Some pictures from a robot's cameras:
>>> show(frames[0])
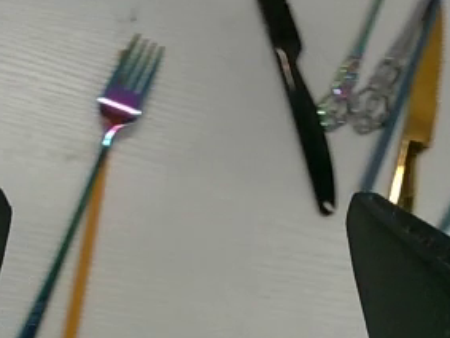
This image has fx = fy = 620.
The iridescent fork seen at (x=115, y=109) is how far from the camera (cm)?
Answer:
around 34.6 centimeters
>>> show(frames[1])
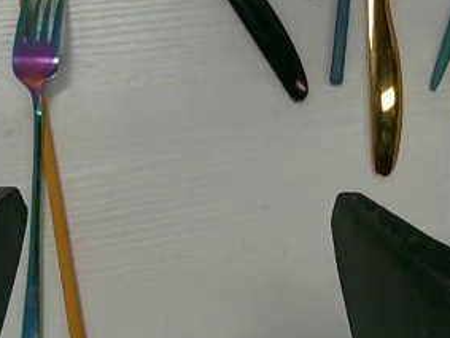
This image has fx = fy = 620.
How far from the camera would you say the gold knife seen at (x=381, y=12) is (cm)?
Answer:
around 32.6 centimeters
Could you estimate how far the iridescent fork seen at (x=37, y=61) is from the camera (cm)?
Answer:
around 30.4 centimeters
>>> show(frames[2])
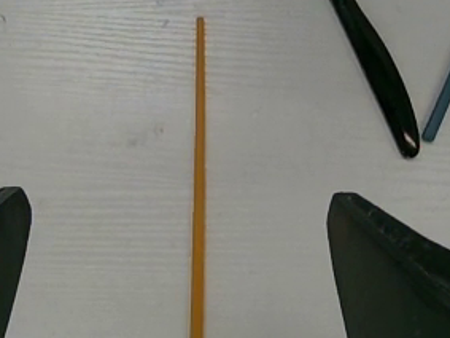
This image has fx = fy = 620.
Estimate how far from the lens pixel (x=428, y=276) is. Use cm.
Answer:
around 9.3 centimeters
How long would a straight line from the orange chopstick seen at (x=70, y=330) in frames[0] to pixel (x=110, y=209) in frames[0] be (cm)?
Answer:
around 6.8 centimeters
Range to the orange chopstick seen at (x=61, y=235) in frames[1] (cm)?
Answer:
around 31.9 centimeters
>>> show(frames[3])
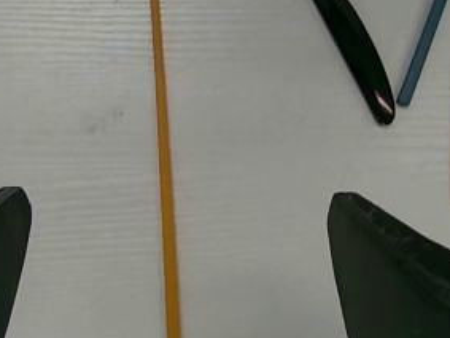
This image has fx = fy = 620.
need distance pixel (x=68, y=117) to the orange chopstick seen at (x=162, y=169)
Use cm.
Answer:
around 5.6 centimeters
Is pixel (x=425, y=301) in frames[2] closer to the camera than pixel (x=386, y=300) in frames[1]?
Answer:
yes
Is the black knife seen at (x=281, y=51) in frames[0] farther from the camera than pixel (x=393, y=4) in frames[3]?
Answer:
yes
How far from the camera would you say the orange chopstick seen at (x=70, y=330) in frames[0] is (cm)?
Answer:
around 33.8 centimeters
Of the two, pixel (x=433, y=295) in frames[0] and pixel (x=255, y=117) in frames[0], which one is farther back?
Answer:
pixel (x=255, y=117) in frames[0]
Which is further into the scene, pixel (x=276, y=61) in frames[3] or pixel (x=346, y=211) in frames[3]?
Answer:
pixel (x=276, y=61) in frames[3]
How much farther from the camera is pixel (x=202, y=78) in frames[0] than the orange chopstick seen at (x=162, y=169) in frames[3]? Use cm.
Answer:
5.0 centimeters
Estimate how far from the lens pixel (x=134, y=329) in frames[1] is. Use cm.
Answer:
around 32.5 centimeters
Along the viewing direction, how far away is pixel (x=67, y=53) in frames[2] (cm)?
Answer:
around 34.2 centimeters
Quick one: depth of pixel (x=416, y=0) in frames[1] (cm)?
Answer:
around 32.8 centimeters
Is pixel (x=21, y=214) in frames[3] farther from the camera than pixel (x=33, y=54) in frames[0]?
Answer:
no
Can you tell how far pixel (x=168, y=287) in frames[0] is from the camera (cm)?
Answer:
around 35.2 centimeters
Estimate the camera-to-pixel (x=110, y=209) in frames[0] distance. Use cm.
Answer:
around 35.1 centimeters
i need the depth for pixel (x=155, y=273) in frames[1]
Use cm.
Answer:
around 32.5 centimeters
